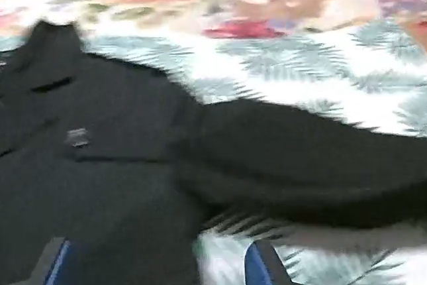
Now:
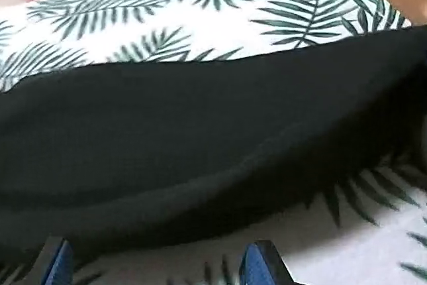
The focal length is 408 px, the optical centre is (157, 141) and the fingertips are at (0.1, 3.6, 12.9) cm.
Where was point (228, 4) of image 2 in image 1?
[375, 93]
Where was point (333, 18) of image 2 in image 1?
out of view
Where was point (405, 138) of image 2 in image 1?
out of view
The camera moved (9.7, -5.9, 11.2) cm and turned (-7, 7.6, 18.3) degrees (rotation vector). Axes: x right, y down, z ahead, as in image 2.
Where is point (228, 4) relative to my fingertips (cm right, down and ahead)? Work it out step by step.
In image 1: (375, 93)
Lens distortion: too large to triangulate
Depth by eye ≈ 31.7 cm
Right of the camera ≈ 5.8 cm
Down from the camera ≈ -11.2 cm
From the fingertips = (right, down, depth) − fingertips = (5.8, -11.2, 31.7) − (0.1, 3.6, 12.9) = (5.7, -14.8, 18.8) cm
Would closing now pinch that exact spot? no
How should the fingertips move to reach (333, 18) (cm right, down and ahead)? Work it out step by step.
In image 1: out of view, so can't triangulate
Depth by eye ≈ 25.3 cm
Right of the camera ≈ 12.1 cm
Down from the camera ≈ -8.5 cm
From the fingertips = (right, down, depth) − fingertips = (12.1, -8.5, 25.3) − (0.1, 3.6, 12.9) = (12.0, -12.1, 12.4) cm
Would closing now pinch that exact spot? no
